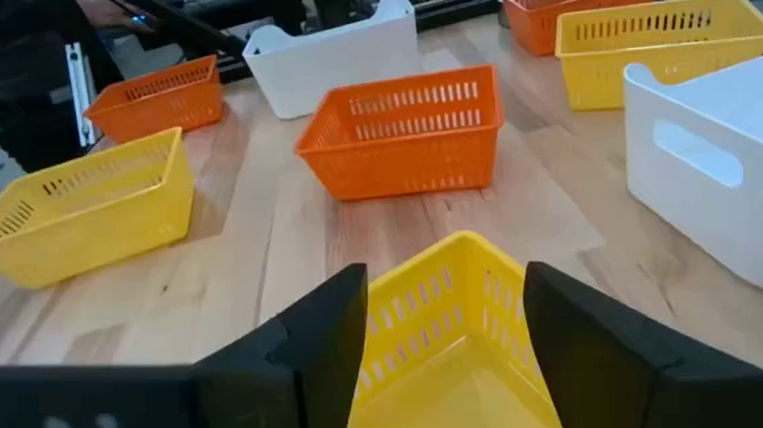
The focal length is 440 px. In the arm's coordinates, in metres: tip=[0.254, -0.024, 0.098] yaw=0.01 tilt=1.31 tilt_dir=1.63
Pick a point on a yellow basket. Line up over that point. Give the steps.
Yellow basket: at (98, 210)
Spot straight below the gripper: below the image
Gap right in the image ≈ -0.251 m
Gap up in the image ≈ 0.178 m
Image right, in the arm's axes = (cos(yaw), sin(yaw)) = (cos(0.01), sin(0.01)) = (1.000, 0.010)
Image up, in the arm's axes = (-sin(yaw), cos(yaw)) = (-0.010, 1.000)
Move = gap right * image right + gap up * image up = -0.251 * (1.000, 0.010) + 0.178 * (-0.010, 1.000) = (-0.253, 0.175) m
Goal = tip + move = (0.254, -0.024) + (-0.253, 0.175) = (0.001, 0.151) m
Distance to move = sqrt((-0.253)^2 + 0.175^2) = 0.308 m
Lined up before moving (within 0.02 m)? 0.308 >= 0.02, so no
